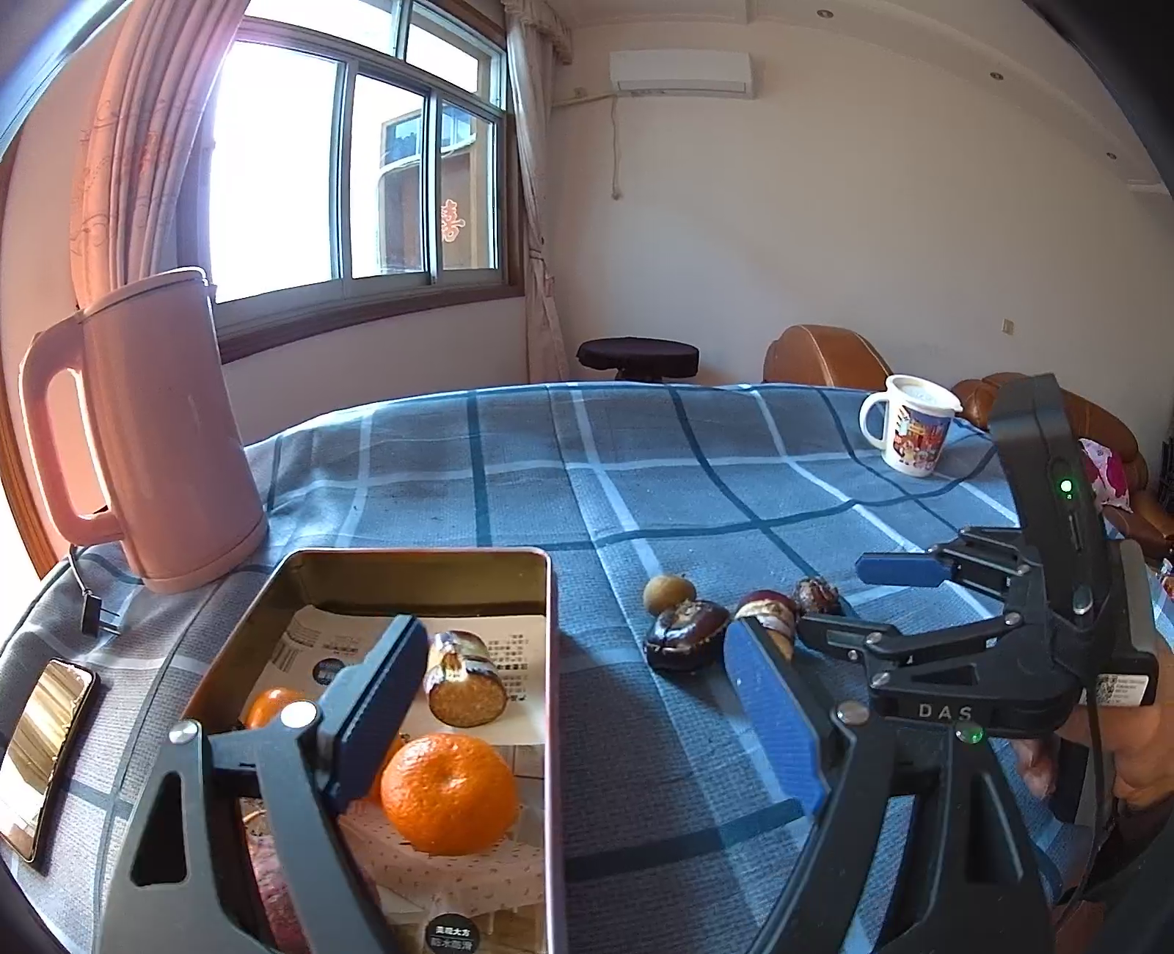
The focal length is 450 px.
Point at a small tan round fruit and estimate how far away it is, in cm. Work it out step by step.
Pixel: (668, 593)
Edge pixels: (643, 604), (690, 580)
Size in the image = sqrt((690 - 643)^2 + (604 - 580)^2) = 53 px
Physical size ≈ 2.9 cm
Depth = focal length * physical size / size in the image = 450 * 2.9 / 53 = 24.6 cm
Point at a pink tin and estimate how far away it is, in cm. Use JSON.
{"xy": [412, 560], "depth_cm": 21.8}
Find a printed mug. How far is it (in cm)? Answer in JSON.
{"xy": [914, 434], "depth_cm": 38.8}
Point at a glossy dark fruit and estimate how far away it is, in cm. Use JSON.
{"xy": [687, 635], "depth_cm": 19.4}
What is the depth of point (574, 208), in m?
2.170
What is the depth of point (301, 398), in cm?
106.6
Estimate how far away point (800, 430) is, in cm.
45.4
